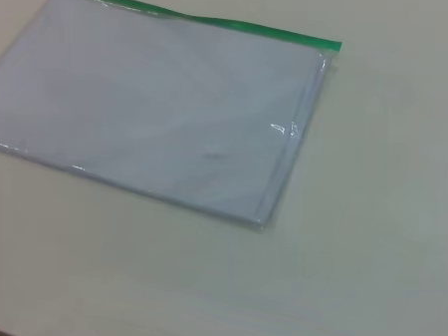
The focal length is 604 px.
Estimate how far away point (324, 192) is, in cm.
55.5
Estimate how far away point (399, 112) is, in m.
0.611
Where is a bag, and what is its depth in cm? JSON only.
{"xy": [161, 118], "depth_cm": 58.5}
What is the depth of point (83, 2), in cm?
65.7
